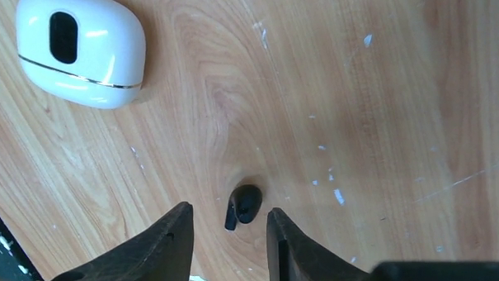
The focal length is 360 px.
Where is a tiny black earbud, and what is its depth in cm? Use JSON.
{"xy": [245, 198], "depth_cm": 16.8}
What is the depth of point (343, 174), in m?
0.162
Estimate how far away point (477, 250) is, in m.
0.164
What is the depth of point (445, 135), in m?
0.144
